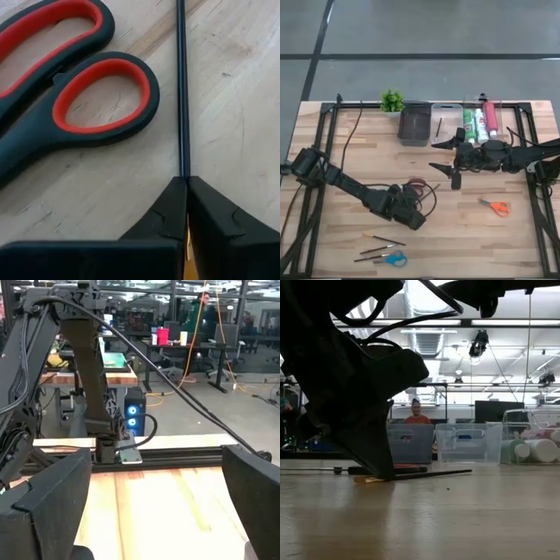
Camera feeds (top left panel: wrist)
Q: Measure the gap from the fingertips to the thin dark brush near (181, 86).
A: ~1.8 inches
